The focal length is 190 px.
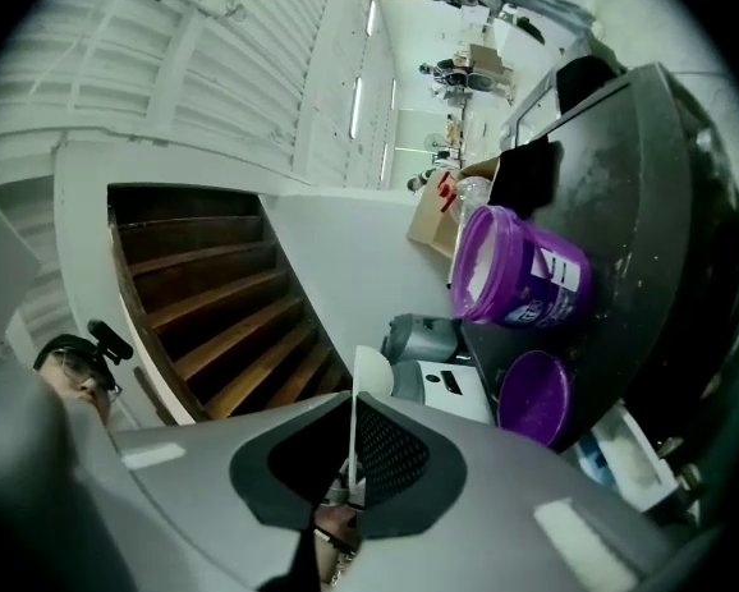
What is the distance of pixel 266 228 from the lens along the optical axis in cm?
156.2

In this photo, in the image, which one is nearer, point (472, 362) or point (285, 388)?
point (472, 362)

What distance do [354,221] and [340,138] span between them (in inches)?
102.67

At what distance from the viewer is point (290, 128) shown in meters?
1.72

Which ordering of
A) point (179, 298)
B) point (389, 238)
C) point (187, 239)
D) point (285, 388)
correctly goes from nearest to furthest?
point (179, 298) → point (187, 239) → point (285, 388) → point (389, 238)

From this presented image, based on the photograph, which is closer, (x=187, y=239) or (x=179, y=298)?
(x=179, y=298)

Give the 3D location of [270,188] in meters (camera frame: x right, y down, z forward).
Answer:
(-0.884, -0.978, 1.494)

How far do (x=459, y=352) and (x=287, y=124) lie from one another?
8.986ft

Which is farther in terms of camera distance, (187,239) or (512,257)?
(187,239)

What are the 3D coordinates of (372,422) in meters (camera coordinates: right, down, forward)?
(0.002, 0.063, 0.087)

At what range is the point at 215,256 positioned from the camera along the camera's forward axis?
1.00 m

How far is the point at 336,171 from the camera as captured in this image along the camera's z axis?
123.66 inches

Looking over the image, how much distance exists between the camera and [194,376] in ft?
2.22

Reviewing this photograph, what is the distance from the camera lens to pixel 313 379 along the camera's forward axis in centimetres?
148.1

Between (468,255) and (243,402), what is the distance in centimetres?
120.7

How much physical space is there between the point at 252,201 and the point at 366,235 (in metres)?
1.11

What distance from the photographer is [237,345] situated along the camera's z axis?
967mm

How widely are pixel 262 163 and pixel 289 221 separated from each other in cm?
56.4

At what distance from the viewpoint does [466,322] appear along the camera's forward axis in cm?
63.7

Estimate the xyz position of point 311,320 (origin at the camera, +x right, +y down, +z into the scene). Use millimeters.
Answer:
(-552, 231, 1776)

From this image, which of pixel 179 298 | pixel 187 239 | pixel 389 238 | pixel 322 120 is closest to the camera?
pixel 179 298

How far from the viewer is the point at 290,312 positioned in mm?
1538

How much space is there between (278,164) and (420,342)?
2.25 m
